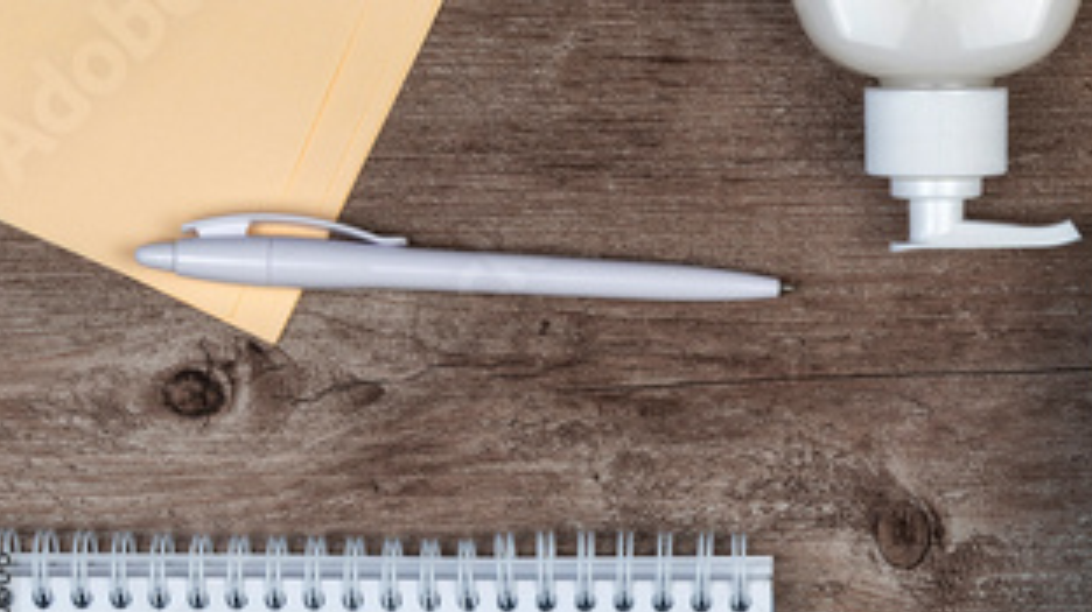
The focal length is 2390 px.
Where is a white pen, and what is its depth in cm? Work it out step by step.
Position in the image: (428, 271)
Endpoints: (141, 250), (778, 292)
Size in the image = sqrt((778 - 141)**2 + (292 - 250)**2) = 638 px
Actual size ~ 14.0 cm
Depth = focal length * actual size / size in the image = 2390 * 14.0 / 638 = 52.4 cm
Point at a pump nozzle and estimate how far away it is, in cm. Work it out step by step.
Position in the image: (946, 166)
Endpoints: (883, 89), (1016, 246)
Size in the image = sqrt((1016 - 883)**2 + (246 - 89)**2) = 206 px
Actual size ~ 4.3 cm
Depth = focal length * actual size / size in the image = 2390 * 4.3 / 206 = 49.9 cm
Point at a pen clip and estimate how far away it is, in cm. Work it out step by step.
Position in the image: (285, 218)
Endpoints: (183, 225), (404, 239)
Size in the image = sqrt((404 - 183)**2 + (239 - 225)**2) = 221 px
Actual size ~ 4.9 cm
Depth = focal length * actual size / size in the image = 2390 * 4.9 / 221 = 53.0 cm
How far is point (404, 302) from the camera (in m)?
0.53
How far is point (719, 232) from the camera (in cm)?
53.0
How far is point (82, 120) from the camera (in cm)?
52.6
